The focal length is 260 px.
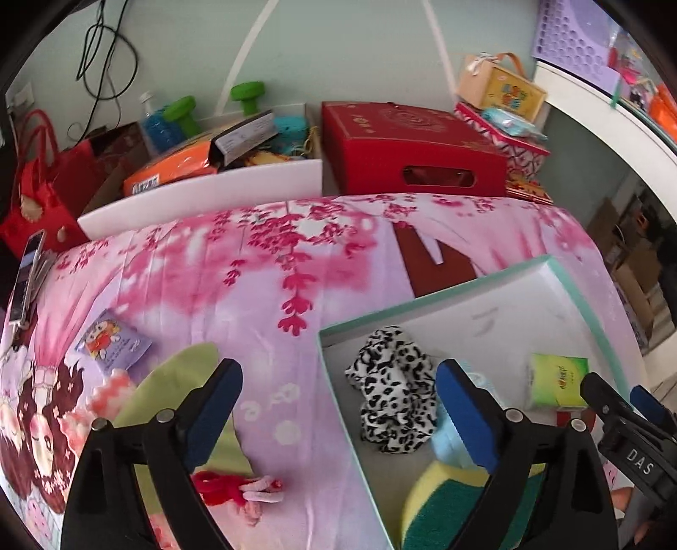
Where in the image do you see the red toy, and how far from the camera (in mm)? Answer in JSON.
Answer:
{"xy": [229, 487], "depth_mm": 118}

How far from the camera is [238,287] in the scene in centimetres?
22.8

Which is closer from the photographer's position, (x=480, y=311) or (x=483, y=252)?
(x=480, y=311)

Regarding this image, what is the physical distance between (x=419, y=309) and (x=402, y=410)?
0.293 ft

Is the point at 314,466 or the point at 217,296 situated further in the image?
the point at 217,296

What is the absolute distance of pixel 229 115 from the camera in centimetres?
44.8

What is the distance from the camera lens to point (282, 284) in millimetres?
232

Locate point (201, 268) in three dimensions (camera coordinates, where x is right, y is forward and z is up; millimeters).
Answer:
(-138, 239, 23)

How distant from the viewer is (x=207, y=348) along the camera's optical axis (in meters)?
0.190

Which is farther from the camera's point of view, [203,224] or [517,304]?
[203,224]

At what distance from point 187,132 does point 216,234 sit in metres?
0.360

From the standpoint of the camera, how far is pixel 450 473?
10.7cm

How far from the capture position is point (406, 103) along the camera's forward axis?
491mm

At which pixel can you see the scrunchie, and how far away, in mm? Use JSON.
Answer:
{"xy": [394, 381], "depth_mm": 145}

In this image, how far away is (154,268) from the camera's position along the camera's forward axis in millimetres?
236

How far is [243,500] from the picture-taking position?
11.5 cm

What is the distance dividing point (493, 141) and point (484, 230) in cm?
30.8

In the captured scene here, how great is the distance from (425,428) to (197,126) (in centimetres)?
63.0

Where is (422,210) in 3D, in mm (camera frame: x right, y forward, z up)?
(106, 299, 100)
